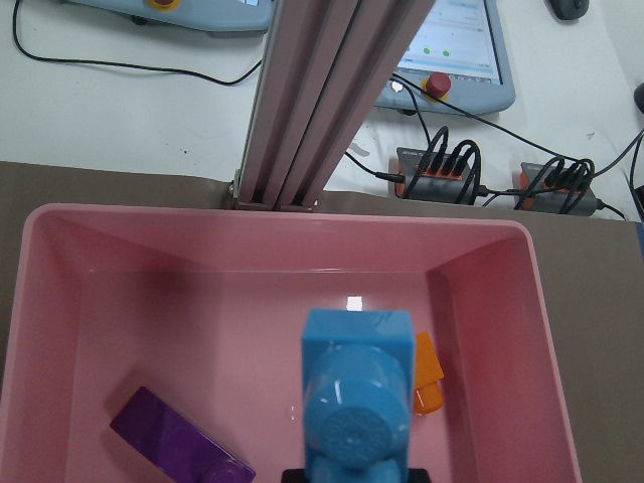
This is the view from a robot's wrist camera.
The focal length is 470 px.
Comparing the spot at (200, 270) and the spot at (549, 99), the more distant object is the spot at (549, 99).
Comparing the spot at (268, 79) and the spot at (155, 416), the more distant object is the spot at (155, 416).
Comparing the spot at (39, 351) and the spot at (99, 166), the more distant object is the spot at (99, 166).
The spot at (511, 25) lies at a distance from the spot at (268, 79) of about 63.8 cm.
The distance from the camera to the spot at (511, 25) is 72.3 cm.
